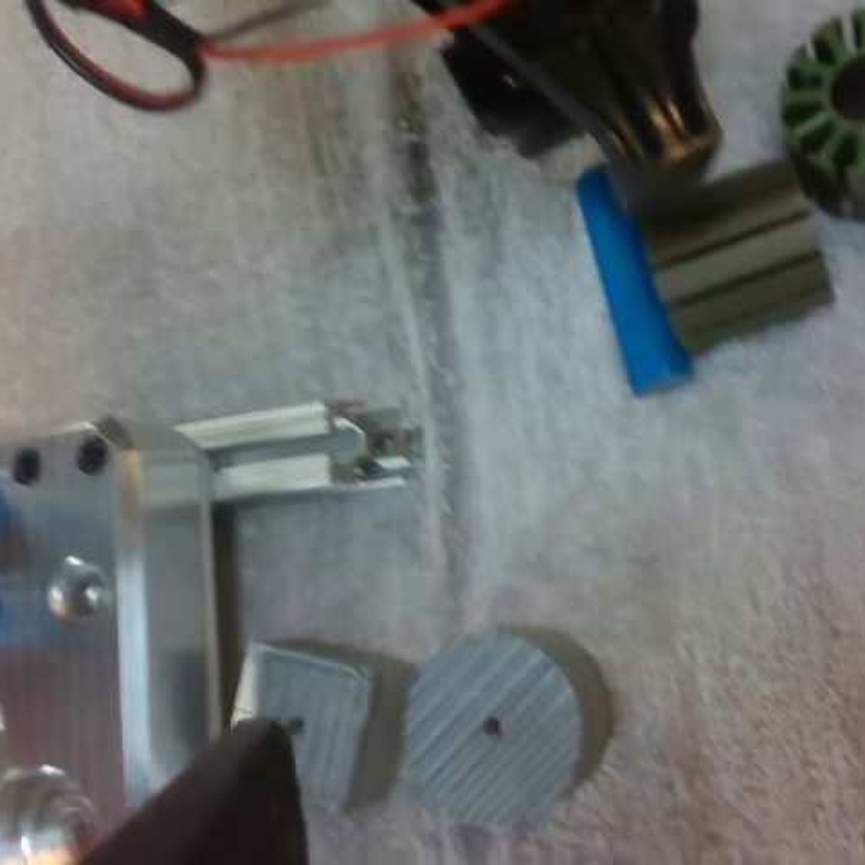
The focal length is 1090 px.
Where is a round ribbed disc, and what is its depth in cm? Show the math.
Position in the image: (509, 721)
Opposite edges: (406, 728), (608, 728)
Size in the image = 608 − 406 = 202 px
Physical size ≈ 5.3 cm
Depth = focal length × physical size / size in the image = 1090 × 5.3 / 202 = 28.6 cm
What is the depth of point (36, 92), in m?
0.40
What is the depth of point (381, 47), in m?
0.35
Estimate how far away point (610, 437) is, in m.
0.31
